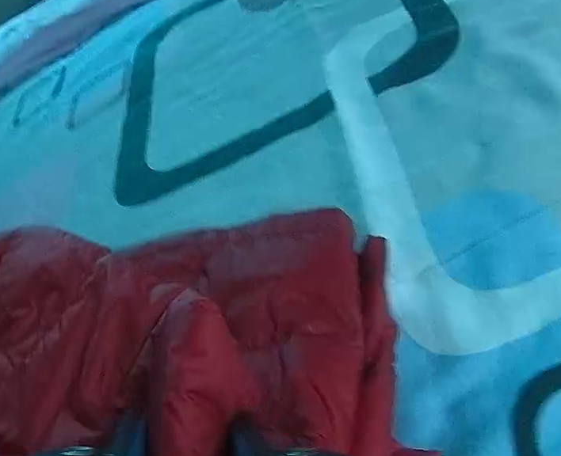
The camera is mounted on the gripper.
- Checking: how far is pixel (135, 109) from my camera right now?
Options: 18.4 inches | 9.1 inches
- 18.4 inches
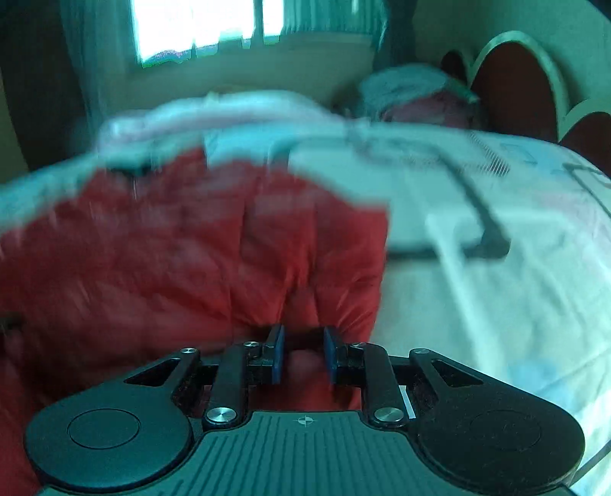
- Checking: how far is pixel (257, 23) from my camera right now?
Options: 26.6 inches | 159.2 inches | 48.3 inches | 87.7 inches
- 48.3 inches
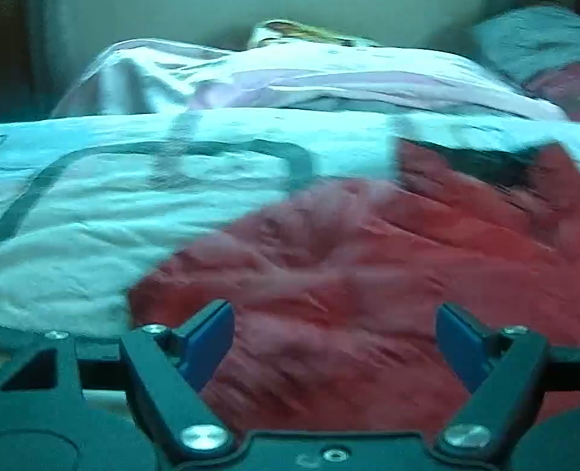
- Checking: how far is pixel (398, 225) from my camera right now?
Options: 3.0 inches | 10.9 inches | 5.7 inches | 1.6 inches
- 10.9 inches
